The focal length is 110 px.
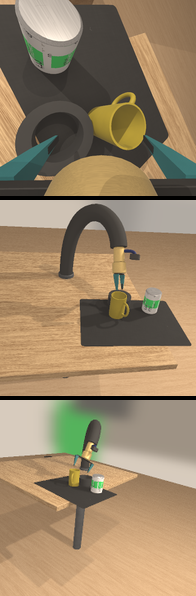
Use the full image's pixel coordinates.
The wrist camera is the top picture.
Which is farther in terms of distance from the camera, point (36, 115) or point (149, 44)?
point (149, 44)

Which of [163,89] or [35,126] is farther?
[163,89]

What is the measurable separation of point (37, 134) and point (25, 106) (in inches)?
2.19

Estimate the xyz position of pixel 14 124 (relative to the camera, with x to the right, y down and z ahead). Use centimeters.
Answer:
(-14.3, 4.5, 19.2)

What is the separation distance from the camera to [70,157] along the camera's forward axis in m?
0.176

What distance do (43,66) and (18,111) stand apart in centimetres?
9.1

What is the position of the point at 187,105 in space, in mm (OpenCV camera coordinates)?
(1756, 152, 2014)

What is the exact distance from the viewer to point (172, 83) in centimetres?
190.3

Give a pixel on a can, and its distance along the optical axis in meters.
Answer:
(49, 32), 0.126 meters

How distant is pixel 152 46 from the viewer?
1.804 meters

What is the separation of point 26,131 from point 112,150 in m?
0.188

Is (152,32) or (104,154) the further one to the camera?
(152,32)

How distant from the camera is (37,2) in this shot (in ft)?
0.411

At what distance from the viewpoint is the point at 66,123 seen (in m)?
0.225

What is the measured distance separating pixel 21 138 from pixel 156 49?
221.6 cm

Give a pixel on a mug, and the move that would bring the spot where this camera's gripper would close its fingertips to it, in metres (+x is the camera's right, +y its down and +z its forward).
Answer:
(122, 122), offset (0.048, 0.002, 0.089)

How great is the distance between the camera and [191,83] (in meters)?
2.176

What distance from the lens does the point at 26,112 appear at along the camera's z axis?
0.658 ft

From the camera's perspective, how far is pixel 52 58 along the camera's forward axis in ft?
0.522
